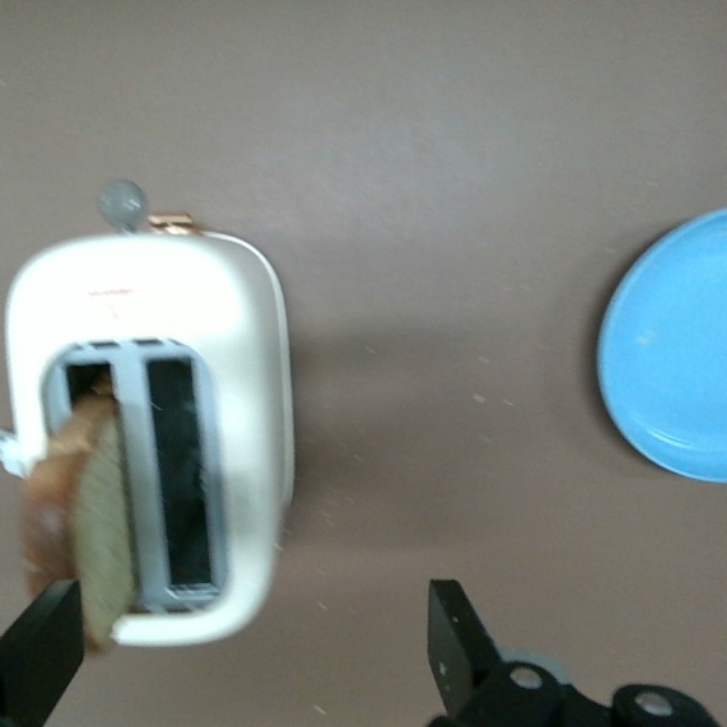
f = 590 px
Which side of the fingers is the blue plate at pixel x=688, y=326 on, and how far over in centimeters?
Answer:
Looks like 29.9 cm right.
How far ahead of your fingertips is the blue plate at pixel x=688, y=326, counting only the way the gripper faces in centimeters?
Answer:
That'd be 27.0 cm.
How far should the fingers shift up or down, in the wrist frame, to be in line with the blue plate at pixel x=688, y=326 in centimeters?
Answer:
Shift 7.1 cm up to line up.
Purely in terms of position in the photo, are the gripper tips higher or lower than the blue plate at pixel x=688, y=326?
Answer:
In the photo, the gripper tips appear lower than the blue plate at pixel x=688, y=326.
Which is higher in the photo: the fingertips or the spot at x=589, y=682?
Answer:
The fingertips are higher in the photo.
